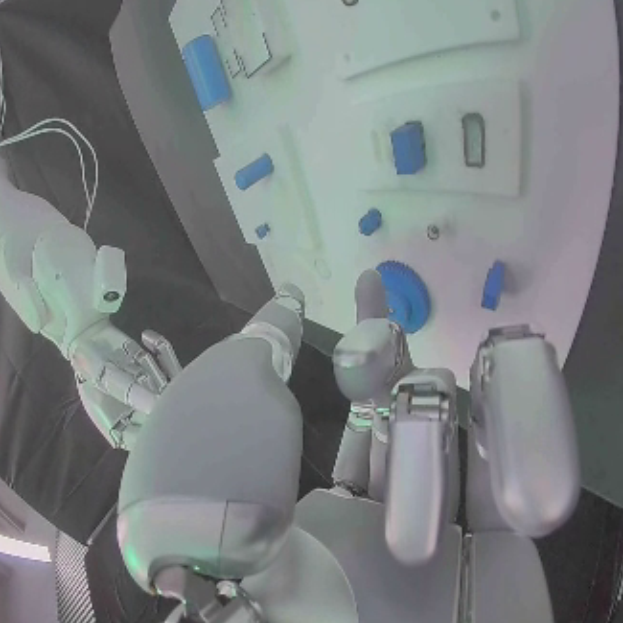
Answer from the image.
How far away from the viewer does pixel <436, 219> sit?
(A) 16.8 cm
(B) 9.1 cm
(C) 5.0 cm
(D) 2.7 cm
A
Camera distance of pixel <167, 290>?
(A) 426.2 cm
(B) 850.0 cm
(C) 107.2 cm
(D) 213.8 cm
C
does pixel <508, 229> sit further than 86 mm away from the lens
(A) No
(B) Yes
B
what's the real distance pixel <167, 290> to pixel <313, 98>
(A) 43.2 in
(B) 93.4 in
A
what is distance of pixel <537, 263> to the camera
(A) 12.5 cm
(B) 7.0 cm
A
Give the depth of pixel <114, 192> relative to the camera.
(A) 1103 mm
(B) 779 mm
B
